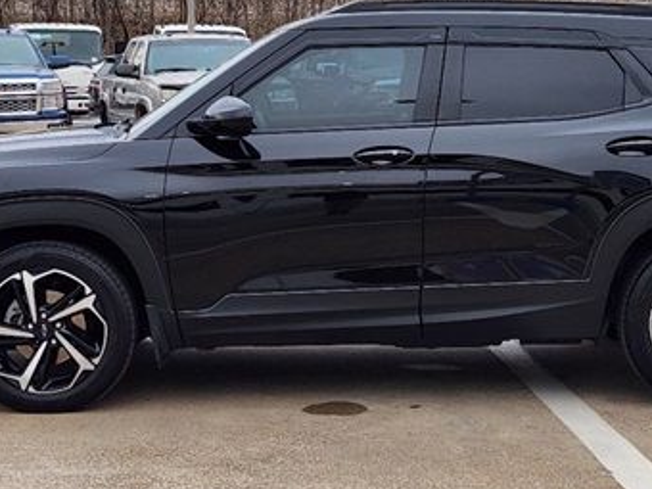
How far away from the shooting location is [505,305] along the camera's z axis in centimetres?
578

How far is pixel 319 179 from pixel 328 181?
0.05m

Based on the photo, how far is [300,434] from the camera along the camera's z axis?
558 cm

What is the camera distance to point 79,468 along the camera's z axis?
16.8ft

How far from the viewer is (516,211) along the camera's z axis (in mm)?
5728

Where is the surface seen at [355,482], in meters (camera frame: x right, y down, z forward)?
(0.12, 0.94, 4.95)

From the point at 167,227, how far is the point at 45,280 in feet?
2.11

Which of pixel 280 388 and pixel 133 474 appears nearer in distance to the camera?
pixel 133 474

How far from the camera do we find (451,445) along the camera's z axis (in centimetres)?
539

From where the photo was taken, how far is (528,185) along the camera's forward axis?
18.7ft

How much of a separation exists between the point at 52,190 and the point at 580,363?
10.0 ft

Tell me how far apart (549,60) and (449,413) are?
1.75m

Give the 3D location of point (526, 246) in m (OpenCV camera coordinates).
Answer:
(0.94, 0.01, 5.76)

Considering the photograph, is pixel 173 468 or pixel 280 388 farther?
pixel 280 388

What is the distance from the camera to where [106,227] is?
5.70m

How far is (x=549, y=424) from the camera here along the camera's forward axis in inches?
224

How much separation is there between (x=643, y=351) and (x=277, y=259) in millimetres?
1772

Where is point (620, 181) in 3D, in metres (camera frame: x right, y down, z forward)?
(1.37, -0.29, 5.71)

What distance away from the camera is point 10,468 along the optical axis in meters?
5.14

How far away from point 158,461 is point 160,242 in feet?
3.38
